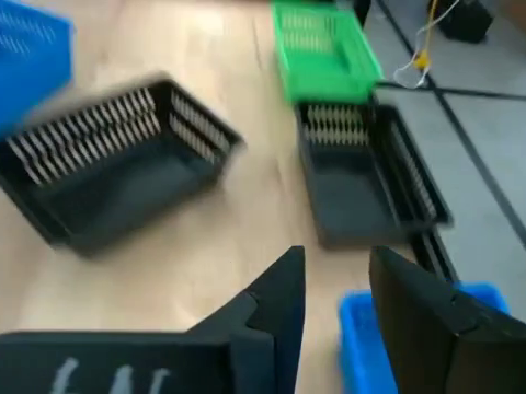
Question: If an object sitting exactly at the photo's centre swapped places with the black basket located at 107,163, which way would the black basket located at 107,163 move, left or right?
Answer: Right.

Question: If the robot was trying to centre the blue basket located at 10,39, did its aim overshoot to the right?
Answer: Yes.

